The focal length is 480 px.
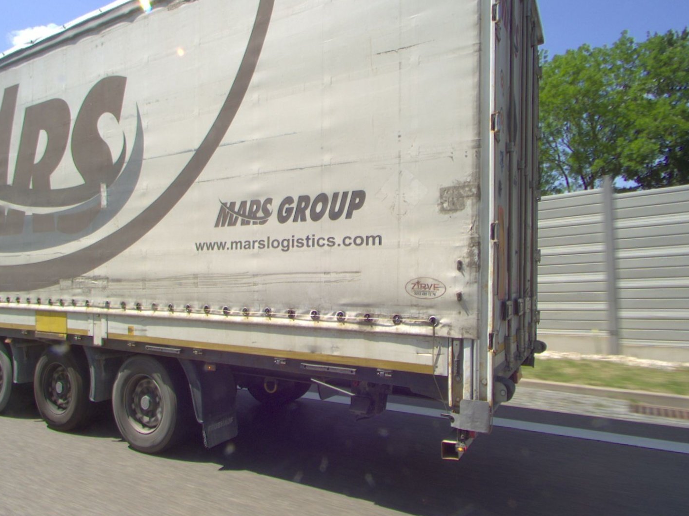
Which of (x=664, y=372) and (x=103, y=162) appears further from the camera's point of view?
(x=664, y=372)

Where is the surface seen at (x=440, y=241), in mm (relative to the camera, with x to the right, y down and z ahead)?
(565, -93, 2930)

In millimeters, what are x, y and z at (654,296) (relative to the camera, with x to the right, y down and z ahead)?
(5139, 638, 8488)

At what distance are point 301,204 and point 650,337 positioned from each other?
765 cm

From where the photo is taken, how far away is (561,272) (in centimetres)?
360

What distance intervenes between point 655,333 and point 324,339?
7486mm

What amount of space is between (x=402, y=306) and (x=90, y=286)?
307 cm

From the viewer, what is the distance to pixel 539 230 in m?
2.73

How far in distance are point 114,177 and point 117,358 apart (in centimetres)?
161

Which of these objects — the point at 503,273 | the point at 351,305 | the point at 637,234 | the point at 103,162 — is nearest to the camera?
the point at 503,273

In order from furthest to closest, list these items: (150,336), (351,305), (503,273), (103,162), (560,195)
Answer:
(103,162)
(150,336)
(560,195)
(351,305)
(503,273)

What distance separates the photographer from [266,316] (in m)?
3.43

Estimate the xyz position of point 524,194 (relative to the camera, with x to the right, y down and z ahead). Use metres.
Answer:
(0.98, -0.34, 2.75)

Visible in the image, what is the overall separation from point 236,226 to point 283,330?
0.86m

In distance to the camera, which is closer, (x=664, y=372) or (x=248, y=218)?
(x=248, y=218)

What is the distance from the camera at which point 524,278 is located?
271 cm

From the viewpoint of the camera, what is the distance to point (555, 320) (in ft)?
9.47

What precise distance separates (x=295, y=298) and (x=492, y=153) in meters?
1.54

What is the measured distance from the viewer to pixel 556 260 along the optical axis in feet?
10.3

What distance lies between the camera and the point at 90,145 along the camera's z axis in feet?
14.6

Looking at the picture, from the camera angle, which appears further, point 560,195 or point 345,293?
point 560,195

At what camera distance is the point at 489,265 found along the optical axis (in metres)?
2.81

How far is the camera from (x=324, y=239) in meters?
3.25
